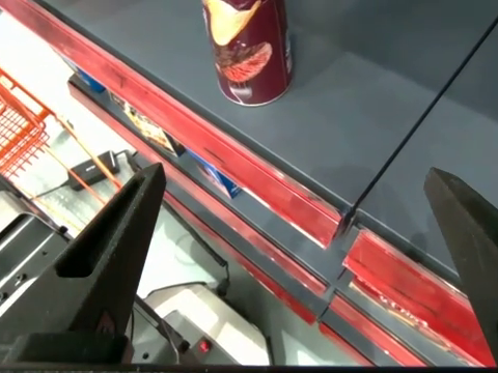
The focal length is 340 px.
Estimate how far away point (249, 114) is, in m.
0.302
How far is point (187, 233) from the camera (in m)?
1.341
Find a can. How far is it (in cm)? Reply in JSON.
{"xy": [246, 22], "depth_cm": 21.6}
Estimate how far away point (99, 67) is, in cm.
37.2
